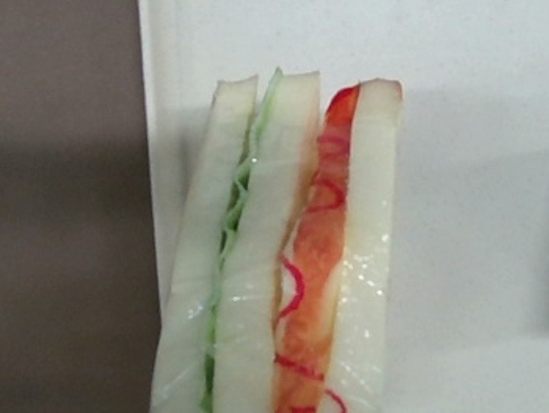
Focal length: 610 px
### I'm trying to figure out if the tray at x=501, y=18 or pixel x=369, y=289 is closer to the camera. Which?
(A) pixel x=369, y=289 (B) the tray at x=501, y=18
A

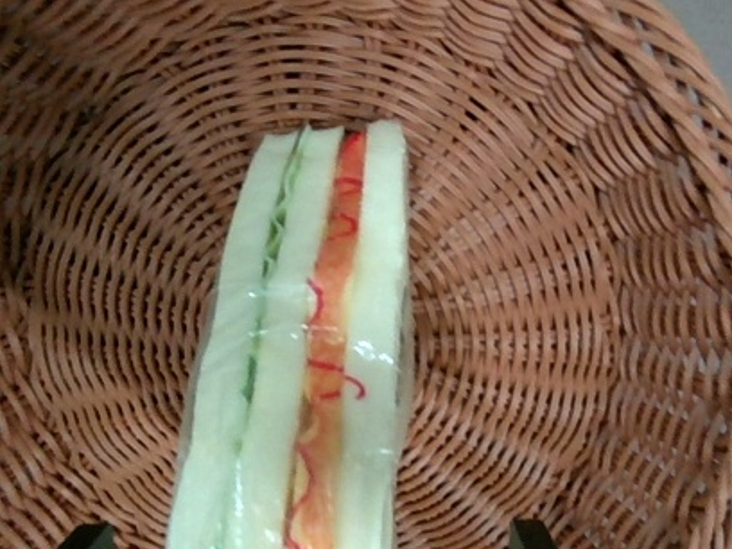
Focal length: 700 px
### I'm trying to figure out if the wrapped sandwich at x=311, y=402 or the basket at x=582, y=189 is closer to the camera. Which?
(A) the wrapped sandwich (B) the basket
A

